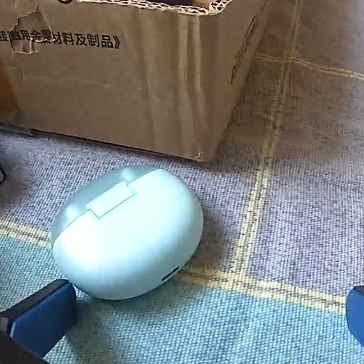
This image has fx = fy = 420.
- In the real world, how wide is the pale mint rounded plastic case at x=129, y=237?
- 5.7 cm.
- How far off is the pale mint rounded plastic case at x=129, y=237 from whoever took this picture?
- 14.2 cm.
